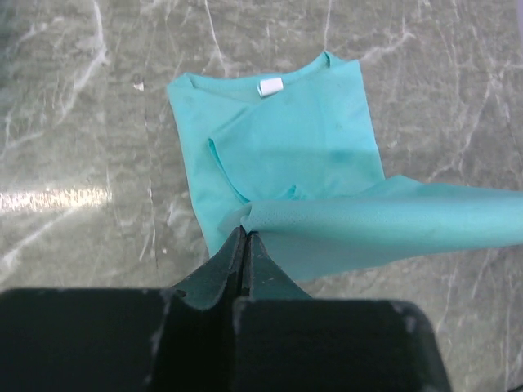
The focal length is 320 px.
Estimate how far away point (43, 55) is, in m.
0.277
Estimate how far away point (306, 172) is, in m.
0.355
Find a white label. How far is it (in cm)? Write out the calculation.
Pixel: (270, 86)
Edges: (258, 90), (282, 82)
Span in pixels = sqrt((282 - 258)**2 + (90 - 82)**2) = 25 px
Real span ~ 2.8 cm
Distance = focal length * real span / span in pixels = 320 * 2.8 / 25 = 35.8 cm
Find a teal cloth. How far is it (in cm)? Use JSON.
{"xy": [283, 163], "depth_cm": 34.5}
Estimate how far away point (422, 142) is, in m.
0.427
